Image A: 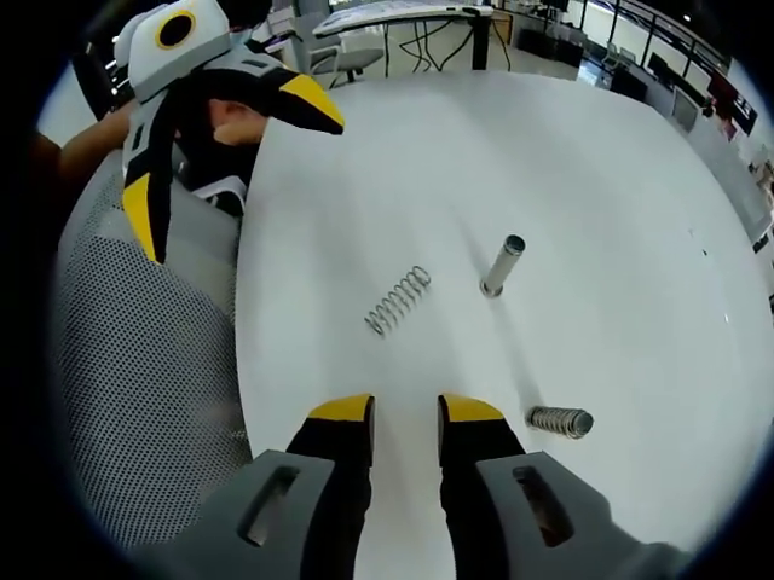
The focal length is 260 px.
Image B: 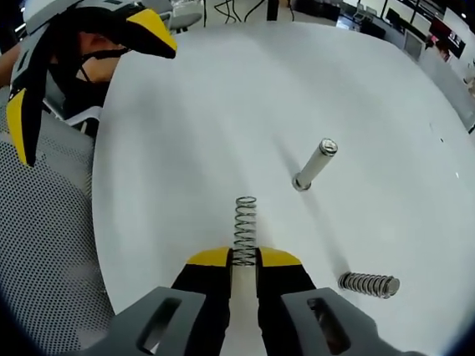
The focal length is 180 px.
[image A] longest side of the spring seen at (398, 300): 0.056 m
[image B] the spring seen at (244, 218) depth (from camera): 0.133 m
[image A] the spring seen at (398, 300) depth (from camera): 0.179 m
